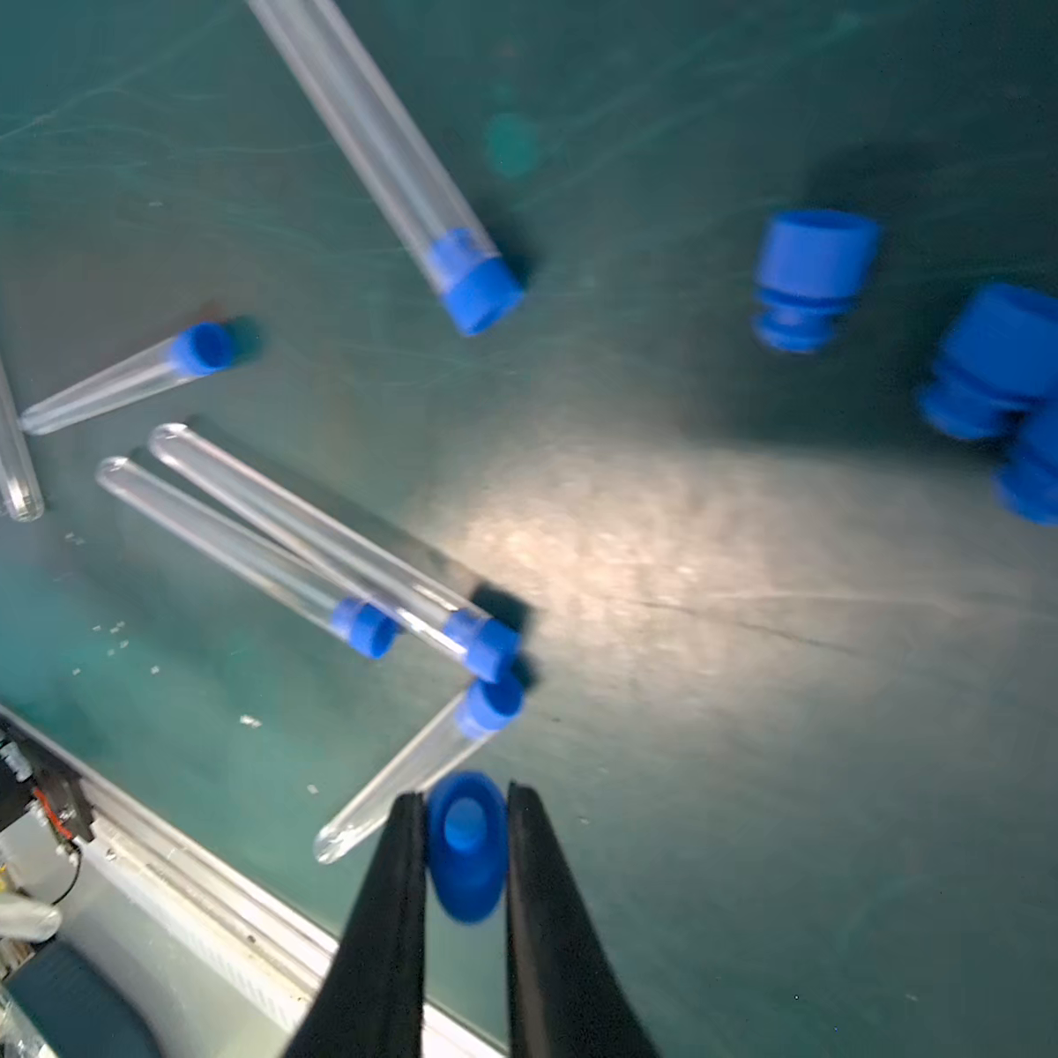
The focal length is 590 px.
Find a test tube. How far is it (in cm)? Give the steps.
Position in the image: (414, 192)
Edges: (356, 171), (418, 131)
Apparent size = sqrt((418 - 356)^2 + (171 - 131)^2) = 74 px
Physical size ≈ 1.9 cm
Depth = focal length * physical size / apparent size = 590 * 1.9 / 74 = 15.1 cm
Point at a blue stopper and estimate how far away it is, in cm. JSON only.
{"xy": [820, 244], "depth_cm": 9.6}
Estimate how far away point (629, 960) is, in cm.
19.8
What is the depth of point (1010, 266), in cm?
9.6
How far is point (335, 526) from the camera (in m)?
0.204
